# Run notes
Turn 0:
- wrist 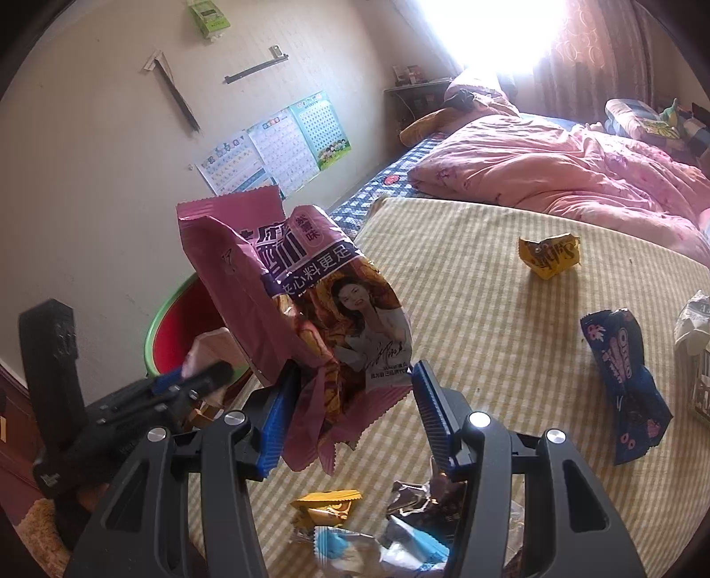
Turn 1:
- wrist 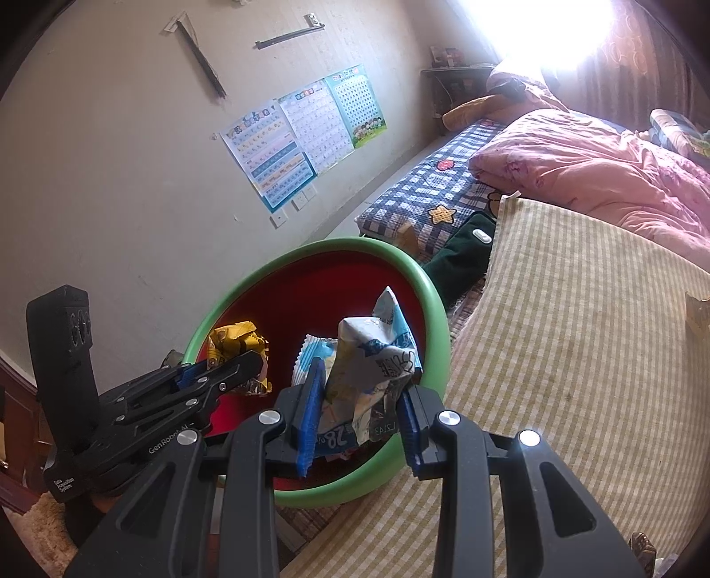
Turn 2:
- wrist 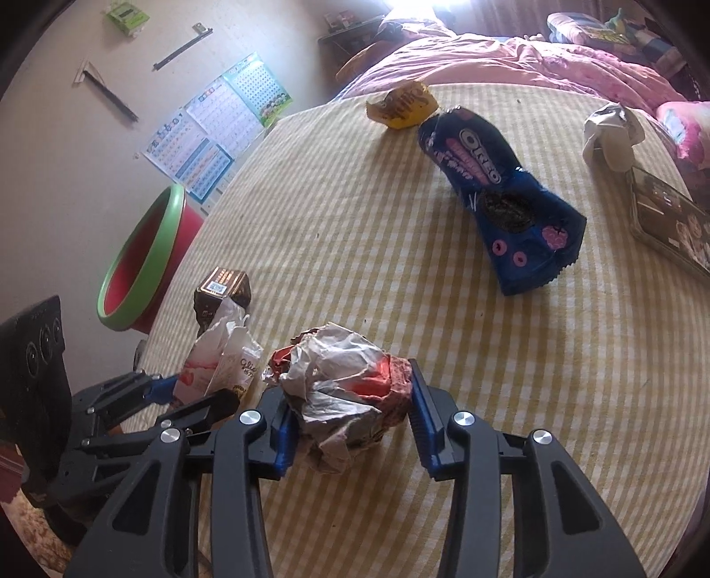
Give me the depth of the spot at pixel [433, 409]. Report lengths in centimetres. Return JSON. {"value_cm": 8.4}
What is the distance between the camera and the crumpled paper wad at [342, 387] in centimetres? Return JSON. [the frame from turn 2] {"value_cm": 9.5}
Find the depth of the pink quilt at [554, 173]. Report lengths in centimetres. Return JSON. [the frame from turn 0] {"value_cm": 61.0}
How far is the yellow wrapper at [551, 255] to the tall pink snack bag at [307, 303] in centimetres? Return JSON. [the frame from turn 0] {"value_cm": 23.7}
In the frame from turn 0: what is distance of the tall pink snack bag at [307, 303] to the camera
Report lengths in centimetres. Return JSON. {"value_cm": 10.2}
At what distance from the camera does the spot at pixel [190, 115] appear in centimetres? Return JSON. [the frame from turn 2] {"value_cm": 117.3}
